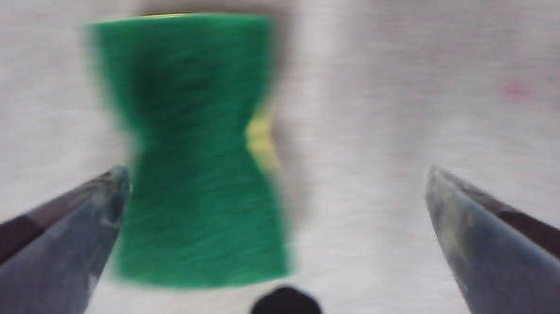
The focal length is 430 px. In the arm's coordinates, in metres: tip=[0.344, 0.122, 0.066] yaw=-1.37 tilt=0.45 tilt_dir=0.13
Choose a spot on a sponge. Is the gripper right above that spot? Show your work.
Sponge: at (187, 77)
Spot straight below the gripper: (273, 163)
Error right in the image ~ -0.032 m
Error up in the image ~ 0.034 m
Image right, in the arm's axes = (cos(yaw), sin(yaw)) = (cos(-1.37), sin(-1.37)) = (0.199, -0.980)
Image up, in the arm's axes = (-sin(yaw), cos(yaw)) = (0.980, 0.199)
Move = error right * image right + error up * image up = -0.032 * (0.199, -0.980) + 0.034 * (0.980, 0.199) = (0.027, 0.038) m
New position = tip + move = (0.344, 0.122) + (0.027, 0.038) = (0.371, 0.160) m
Length of the move = sqrt(0.027**2 + 0.038**2) = 0.047 m
Lined up (within 0.02 m)? 0.047 >= 0.02, so no
